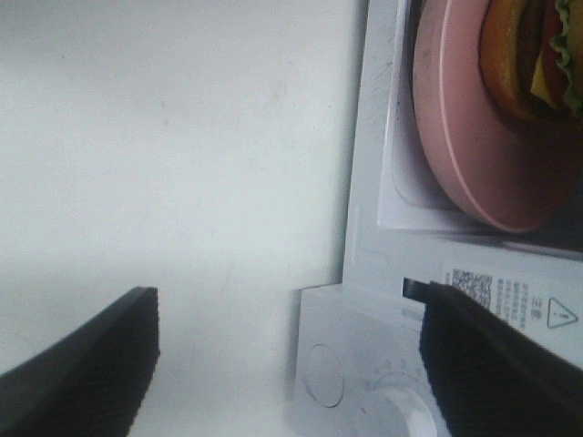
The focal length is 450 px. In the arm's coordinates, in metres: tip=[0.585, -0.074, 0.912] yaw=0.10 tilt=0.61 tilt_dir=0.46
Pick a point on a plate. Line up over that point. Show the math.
Plate: pixel (465, 156)
Going straight down, the gripper lands at: (123, 217)
Offset right in the picture ≈ 0.213 m
Offset up in the picture ≈ 0.032 m
Picture right, in the arm's axes = (cos(yaw), sin(yaw)) = (cos(0.10), sin(0.10)) = (0.995, 0.100)
Picture up, in the arm's axes = (-sin(yaw), cos(yaw)) = (-0.100, 0.995)
Move = offset right × picture right + offset up × picture up = 0.213 × (0.995, 0.100) + 0.032 × (-0.100, 0.995) = (0.209, 0.053) m
Target = tip + move = (0.585, -0.074) + (0.209, 0.053) = (0.794, -0.021) m
Distance to move = √(0.209² + 0.053²) = 0.216 m
Lined up to begin with (within 0.02 m)? 0.216 ≥ 0.02, so no
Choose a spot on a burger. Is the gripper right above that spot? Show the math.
Burger: pixel (533, 54)
Going straight down, the gripper lands at: (123, 217)
Offset right in the picture ≈ 0.251 m
Offset up in the picture ≈ 0.100 m
Picture right, in the arm's axes = (cos(yaw), sin(yaw)) = (cos(0.10), sin(0.10)) = (0.995, 0.100)
Picture up, in the arm's axes = (-sin(yaw), cos(yaw)) = (-0.100, 0.995)
Move = offset right × picture right + offset up × picture up = 0.251 × (0.995, 0.100) + 0.100 × (-0.100, 0.995) = (0.240, 0.125) m
Target = tip + move = (0.585, -0.074) + (0.240, 0.125) = (0.825, 0.051) m
Distance to move = √(0.240² + 0.125²) = 0.271 m
Lined up (within 0.02 m)? 0.271 ≥ 0.02, so no
